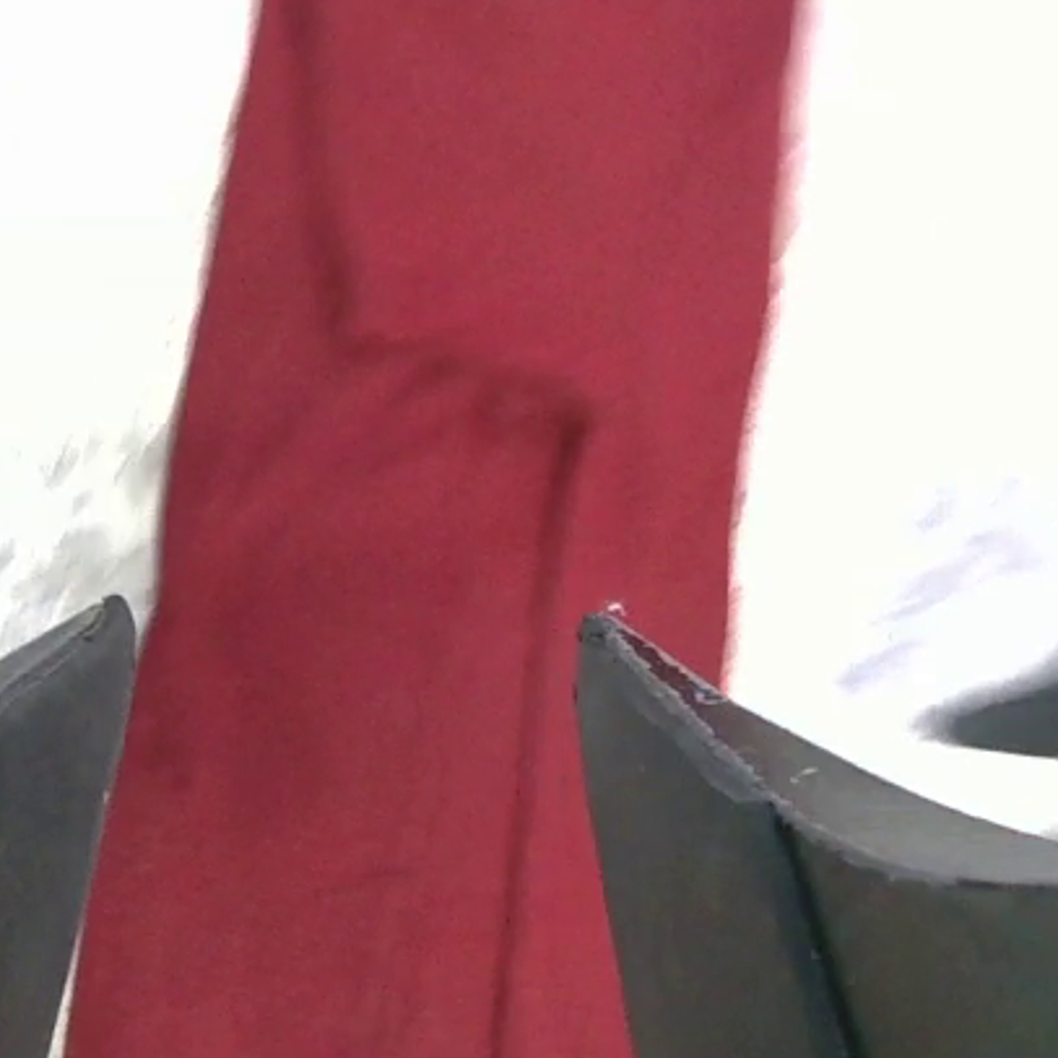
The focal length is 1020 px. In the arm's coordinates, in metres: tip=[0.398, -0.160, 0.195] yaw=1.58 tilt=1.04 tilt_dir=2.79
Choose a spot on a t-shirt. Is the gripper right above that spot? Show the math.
T-shirt: pixel (474, 274)
Spot straight below the gripper: (76, 599)
Gap right in the image ≈ 0.129 m
Gap up in the image ≈ 0.113 m
Image right, in the arm's axes = (cos(yaw), sin(yaw)) = (cos(1.58), sin(1.58)) = (-0.009, 1.000)
Image up, in the arm's axes = (-sin(yaw), cos(yaw)) = (-1.000, -0.009)
Move = gap right × image right + gap up × image up = 0.129 × (-0.009, 1.000) + 0.113 × (-1.000, -0.009) = (-0.114, 0.128) m
New position = tip + move = (0.398, -0.160) + (-0.114, 0.128) = (0.284, -0.032) m
Length of the move = √((-0.114)² + 0.128²) = 0.171 m
Lined up (within 0.02 m)? 0.171 ≥ 0.02, so no
